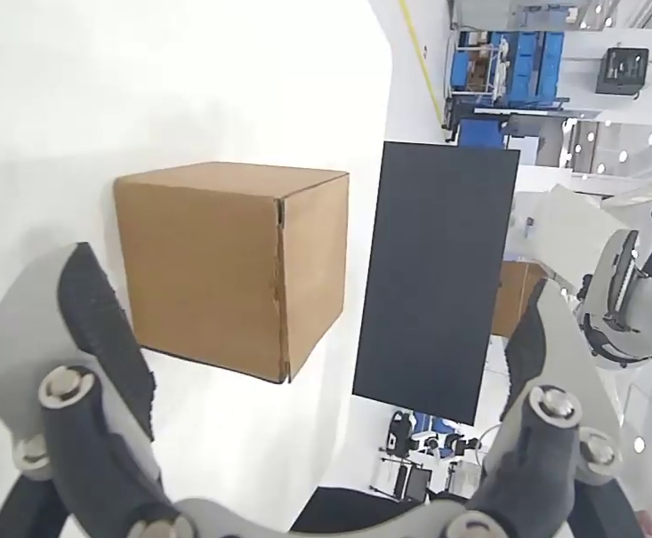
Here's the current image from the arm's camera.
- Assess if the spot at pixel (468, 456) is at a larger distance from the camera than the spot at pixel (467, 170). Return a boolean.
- true
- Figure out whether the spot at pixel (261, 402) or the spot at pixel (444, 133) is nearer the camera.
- the spot at pixel (261, 402)
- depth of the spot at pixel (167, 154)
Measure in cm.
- 21.4 cm
